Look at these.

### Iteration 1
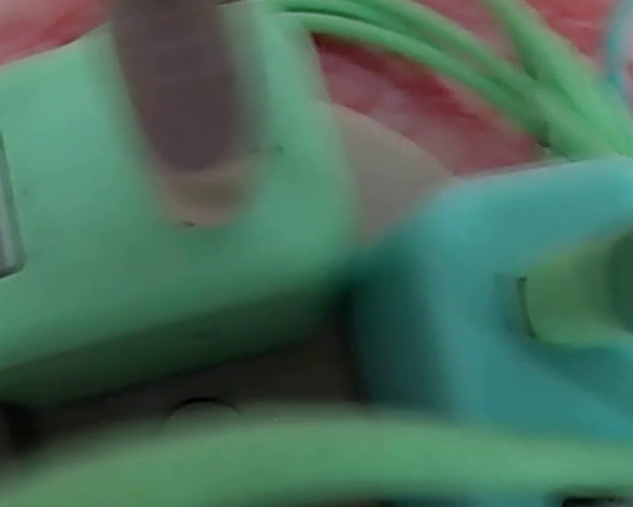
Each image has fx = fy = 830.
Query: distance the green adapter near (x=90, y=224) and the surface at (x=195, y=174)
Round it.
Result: 1 cm.
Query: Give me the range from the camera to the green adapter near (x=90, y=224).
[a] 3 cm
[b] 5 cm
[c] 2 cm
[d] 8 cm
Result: d
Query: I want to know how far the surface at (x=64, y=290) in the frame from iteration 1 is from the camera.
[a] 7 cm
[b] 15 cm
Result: a

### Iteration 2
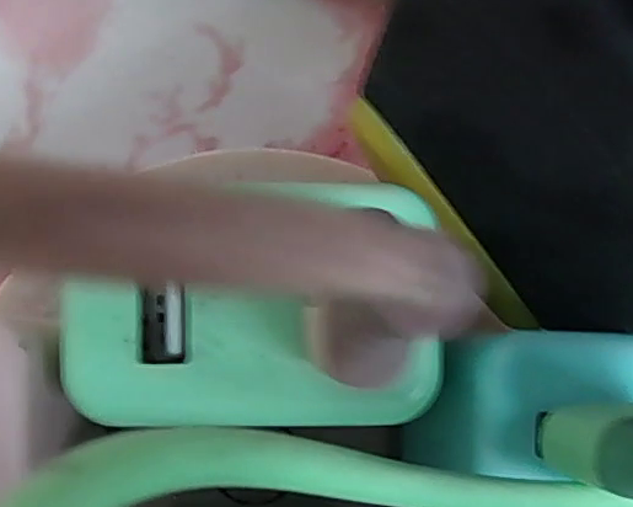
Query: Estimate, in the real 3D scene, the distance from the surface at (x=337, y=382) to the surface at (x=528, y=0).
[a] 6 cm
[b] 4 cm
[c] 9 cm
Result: b
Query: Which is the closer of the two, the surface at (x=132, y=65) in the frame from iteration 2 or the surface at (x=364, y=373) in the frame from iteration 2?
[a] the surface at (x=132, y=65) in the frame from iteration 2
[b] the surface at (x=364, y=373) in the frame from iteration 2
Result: b

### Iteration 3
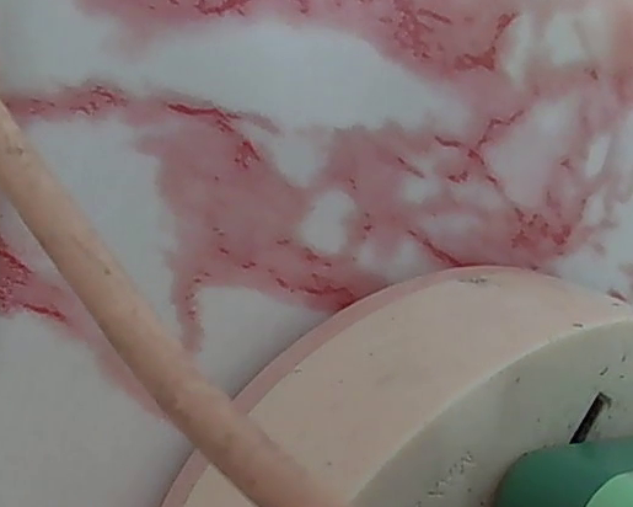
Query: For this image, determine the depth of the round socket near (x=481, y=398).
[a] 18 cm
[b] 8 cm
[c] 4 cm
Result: b
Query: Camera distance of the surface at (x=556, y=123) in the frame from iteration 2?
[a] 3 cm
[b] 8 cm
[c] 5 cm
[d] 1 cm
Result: b
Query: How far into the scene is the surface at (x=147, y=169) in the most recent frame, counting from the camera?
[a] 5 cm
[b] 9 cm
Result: b
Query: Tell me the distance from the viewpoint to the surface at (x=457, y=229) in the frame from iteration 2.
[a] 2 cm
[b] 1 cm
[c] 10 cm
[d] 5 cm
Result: c
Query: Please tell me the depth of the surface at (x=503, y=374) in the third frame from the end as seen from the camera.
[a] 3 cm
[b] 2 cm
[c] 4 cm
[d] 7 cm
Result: d
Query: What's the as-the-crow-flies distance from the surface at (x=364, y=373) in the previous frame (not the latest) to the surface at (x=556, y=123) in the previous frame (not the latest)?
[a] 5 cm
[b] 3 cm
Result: b
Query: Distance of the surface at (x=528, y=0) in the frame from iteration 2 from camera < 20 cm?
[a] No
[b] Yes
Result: b
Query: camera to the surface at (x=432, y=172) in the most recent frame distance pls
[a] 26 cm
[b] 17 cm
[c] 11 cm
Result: c
